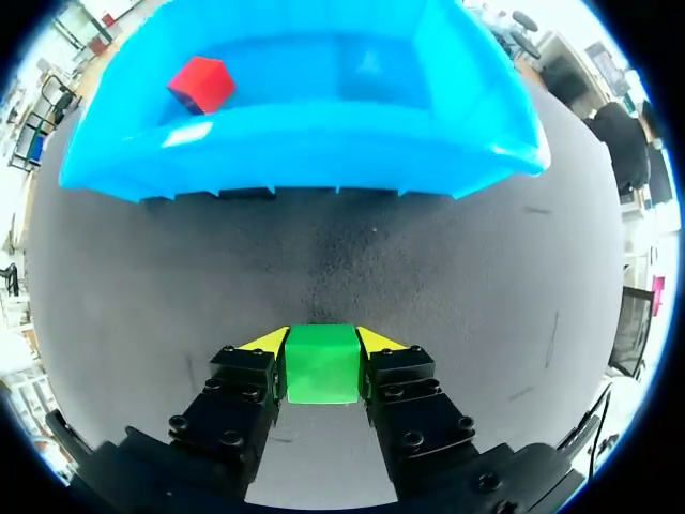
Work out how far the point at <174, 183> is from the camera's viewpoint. I'd say 94 millimeters.
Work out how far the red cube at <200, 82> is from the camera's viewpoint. I'd say 91 millimeters.
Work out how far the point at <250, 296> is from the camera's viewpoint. I'd say 119 millimeters.
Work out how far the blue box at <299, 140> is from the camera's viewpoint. I'd say 61 millimeters.
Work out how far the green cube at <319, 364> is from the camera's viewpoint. I'd say 83 millimeters.
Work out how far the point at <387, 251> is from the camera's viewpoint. I'd say 120 millimeters.
